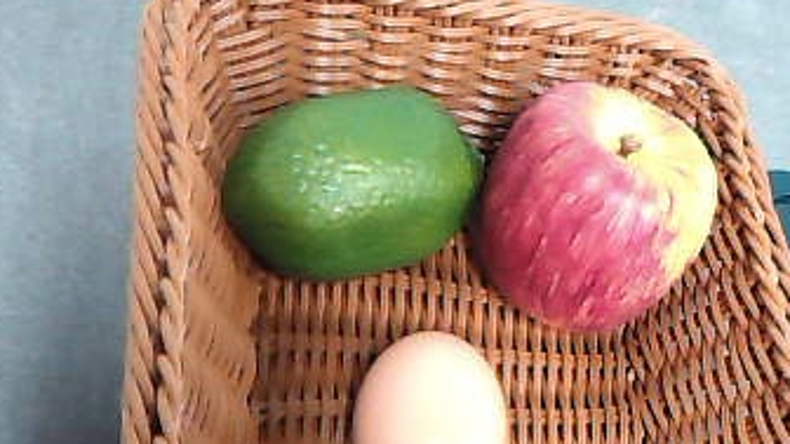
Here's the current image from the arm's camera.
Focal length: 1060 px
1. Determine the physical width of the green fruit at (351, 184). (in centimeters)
5.3 cm
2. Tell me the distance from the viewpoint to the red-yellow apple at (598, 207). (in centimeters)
30.8 cm
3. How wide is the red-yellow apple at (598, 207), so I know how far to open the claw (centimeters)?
6.6 cm
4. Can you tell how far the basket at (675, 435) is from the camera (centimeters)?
34.6 cm
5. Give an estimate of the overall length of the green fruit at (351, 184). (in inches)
3.0 in
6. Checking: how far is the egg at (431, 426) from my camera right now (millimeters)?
291 mm
